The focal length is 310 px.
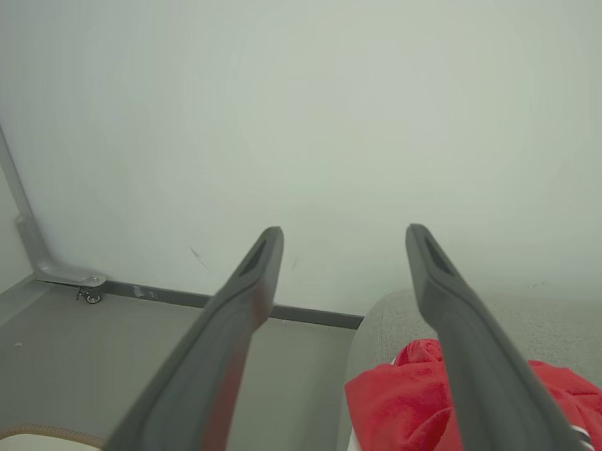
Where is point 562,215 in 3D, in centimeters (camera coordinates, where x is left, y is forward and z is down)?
(-53.2, 58.3, -2.3)

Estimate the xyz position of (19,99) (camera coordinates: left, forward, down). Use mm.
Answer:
(666, 784, -299)

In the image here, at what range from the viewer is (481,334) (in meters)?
0.064

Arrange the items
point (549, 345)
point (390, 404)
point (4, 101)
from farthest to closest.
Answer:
point (4, 101), point (549, 345), point (390, 404)

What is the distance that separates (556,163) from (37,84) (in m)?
1.122

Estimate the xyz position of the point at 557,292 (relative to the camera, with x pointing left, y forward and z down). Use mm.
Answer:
(-599, 655, 155)

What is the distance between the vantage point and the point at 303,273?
2.636ft

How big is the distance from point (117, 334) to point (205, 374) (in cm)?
94.2

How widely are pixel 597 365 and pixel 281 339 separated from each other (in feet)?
2.202

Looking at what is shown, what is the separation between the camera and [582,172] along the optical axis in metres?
0.539

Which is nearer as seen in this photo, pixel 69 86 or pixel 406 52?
pixel 406 52

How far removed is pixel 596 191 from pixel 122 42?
98.6cm

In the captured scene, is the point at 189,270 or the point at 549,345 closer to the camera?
the point at 549,345

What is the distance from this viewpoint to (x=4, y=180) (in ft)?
2.808

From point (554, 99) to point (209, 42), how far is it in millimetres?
637

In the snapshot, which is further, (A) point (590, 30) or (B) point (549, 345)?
(A) point (590, 30)

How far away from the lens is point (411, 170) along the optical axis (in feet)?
2.060

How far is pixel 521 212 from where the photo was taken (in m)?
0.602

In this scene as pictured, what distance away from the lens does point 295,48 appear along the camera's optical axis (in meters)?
0.595

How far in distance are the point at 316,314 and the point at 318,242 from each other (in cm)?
23.0

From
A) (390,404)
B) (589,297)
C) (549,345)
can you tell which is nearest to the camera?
(390,404)

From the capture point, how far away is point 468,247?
0.665 m

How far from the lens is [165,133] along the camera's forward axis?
73.2 centimetres
